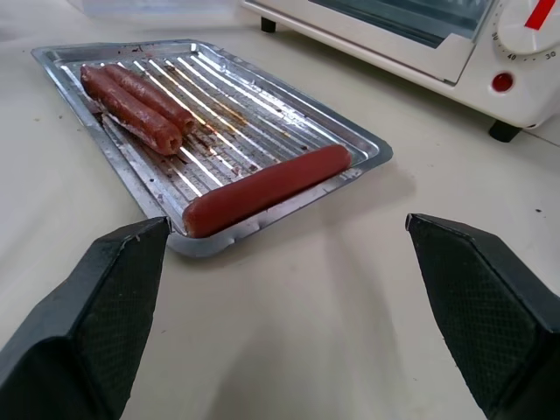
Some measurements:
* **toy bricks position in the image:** Can't see any toy bricks.
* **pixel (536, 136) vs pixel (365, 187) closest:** Pixel (365, 187).
